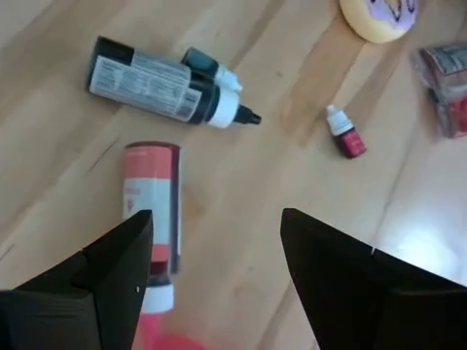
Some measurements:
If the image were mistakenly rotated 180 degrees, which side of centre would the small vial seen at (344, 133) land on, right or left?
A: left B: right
A
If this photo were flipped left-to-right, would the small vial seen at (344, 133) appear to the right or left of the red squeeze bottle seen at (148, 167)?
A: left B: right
A
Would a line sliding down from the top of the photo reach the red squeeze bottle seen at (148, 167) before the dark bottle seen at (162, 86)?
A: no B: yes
A
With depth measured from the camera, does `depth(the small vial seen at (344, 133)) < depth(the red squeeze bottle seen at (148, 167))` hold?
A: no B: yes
A
